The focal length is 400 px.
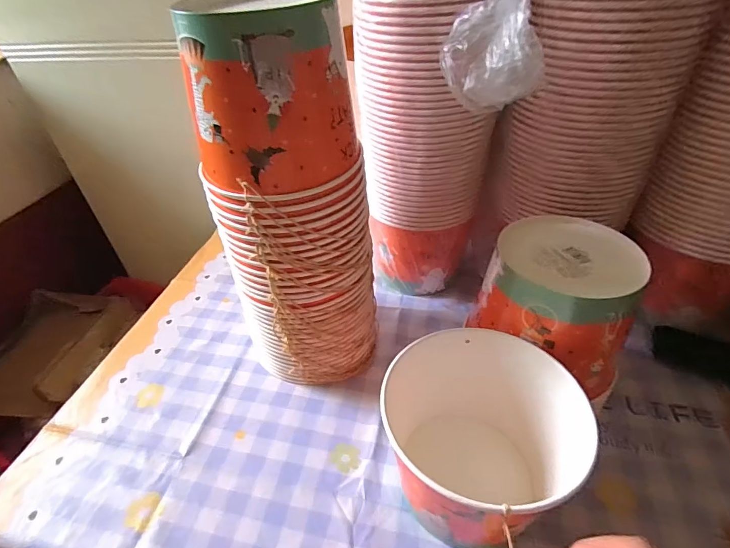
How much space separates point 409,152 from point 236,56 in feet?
0.760

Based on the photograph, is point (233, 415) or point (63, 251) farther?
point (63, 251)

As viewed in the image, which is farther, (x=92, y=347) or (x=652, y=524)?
(x=92, y=347)

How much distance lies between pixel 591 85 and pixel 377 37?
214 mm

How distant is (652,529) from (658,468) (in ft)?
0.215

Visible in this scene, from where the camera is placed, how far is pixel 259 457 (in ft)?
1.431

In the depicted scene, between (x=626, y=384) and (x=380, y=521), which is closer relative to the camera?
(x=380, y=521)

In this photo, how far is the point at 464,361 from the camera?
40.3cm

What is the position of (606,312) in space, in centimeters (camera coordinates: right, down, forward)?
(20.9, 3.3, 36.0)

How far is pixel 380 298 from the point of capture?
2.093 ft

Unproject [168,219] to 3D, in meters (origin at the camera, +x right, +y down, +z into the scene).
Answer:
(-0.557, -0.154, 1.113)

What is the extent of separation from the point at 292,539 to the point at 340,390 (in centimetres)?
17.1

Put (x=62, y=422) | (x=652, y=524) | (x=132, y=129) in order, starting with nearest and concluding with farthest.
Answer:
(x=652, y=524), (x=62, y=422), (x=132, y=129)

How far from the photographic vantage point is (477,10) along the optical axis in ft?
1.162

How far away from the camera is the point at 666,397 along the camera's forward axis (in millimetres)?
490

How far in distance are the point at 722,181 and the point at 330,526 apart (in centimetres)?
52.1

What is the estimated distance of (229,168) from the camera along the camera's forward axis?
13.41 inches

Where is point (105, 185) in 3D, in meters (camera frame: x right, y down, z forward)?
(-0.644, -0.219, 0.969)

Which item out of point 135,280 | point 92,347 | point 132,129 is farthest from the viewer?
point 135,280

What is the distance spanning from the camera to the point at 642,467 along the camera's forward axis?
16.76 inches

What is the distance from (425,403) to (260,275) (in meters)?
0.207

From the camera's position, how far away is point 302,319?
1.419ft

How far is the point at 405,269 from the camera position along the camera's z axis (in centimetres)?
60.7
